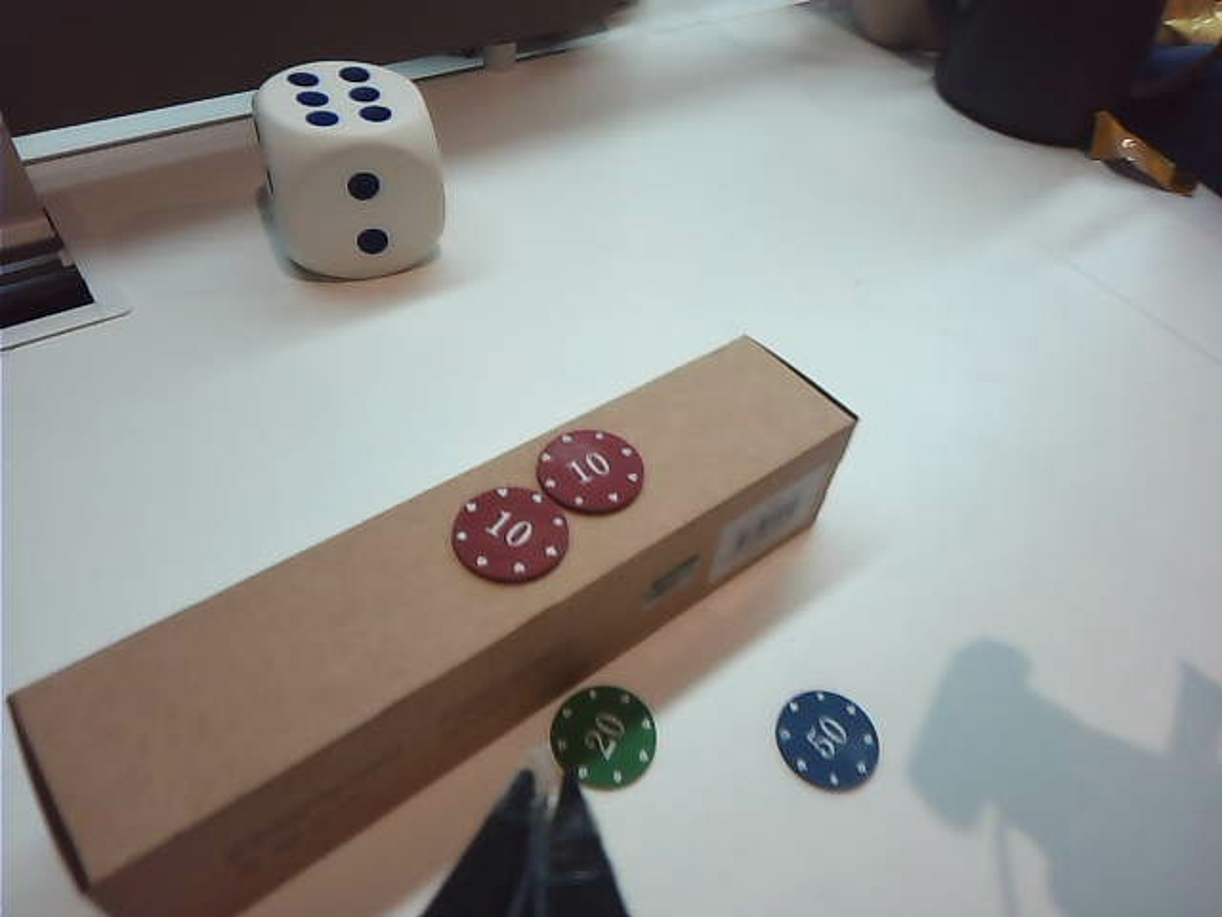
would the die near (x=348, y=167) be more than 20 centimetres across No
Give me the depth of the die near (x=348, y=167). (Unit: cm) 41.9 centimetres
